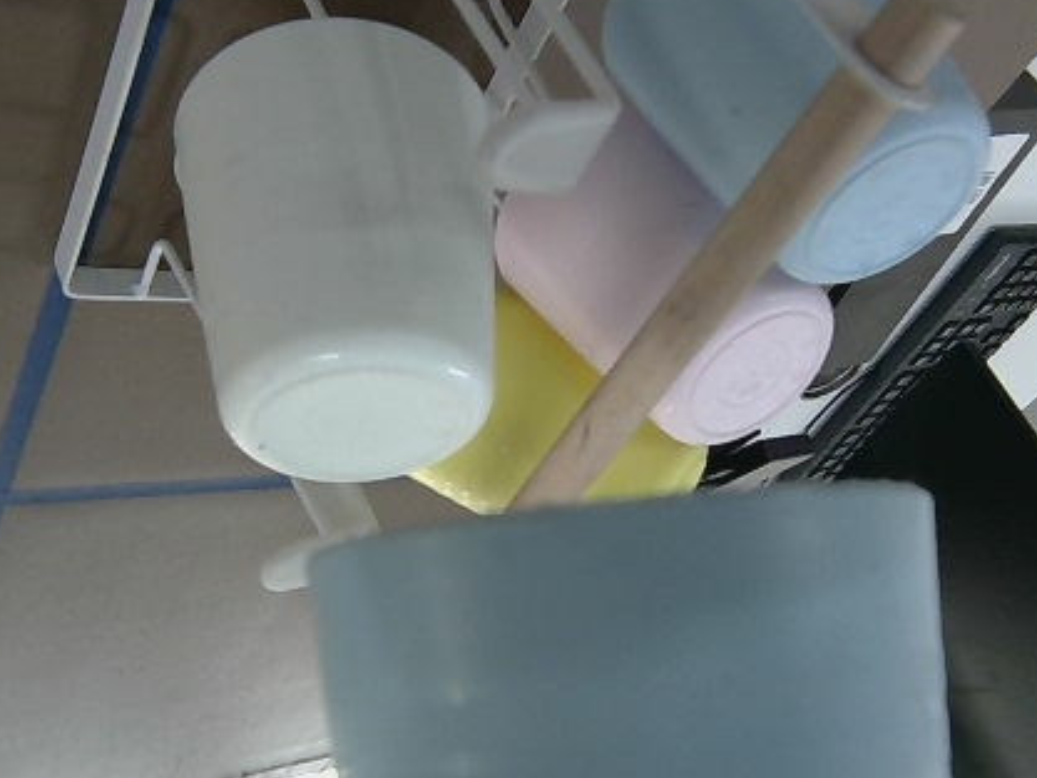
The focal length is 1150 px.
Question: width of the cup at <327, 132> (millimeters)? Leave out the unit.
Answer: 62

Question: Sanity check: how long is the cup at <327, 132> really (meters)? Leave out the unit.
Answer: 0.100

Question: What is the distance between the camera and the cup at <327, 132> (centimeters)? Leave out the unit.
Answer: 23.6

